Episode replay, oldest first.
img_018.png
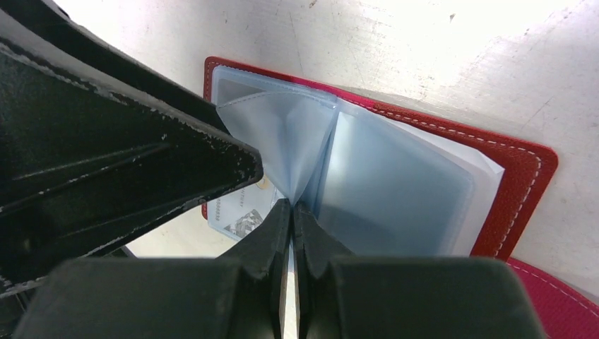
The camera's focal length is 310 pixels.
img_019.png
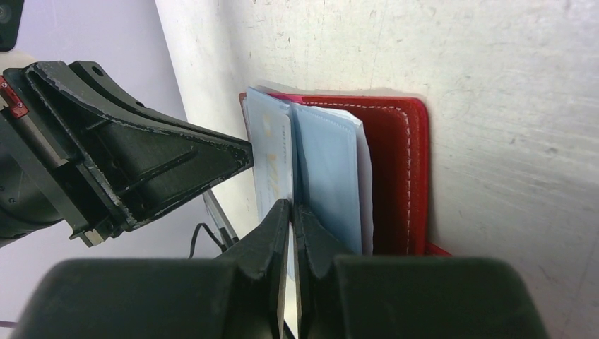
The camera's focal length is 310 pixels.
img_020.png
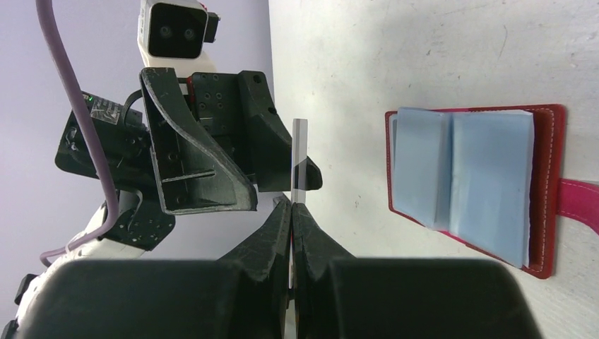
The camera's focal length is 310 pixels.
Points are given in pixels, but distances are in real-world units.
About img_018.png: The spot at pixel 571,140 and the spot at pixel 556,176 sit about 0.012 m from each other.
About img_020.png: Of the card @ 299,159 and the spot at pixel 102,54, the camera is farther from the spot at pixel 102,54.
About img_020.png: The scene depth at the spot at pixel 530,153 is 0.174 m.
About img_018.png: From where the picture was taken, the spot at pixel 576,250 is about 0.096 m away.
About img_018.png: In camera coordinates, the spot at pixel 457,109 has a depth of 0.105 m.
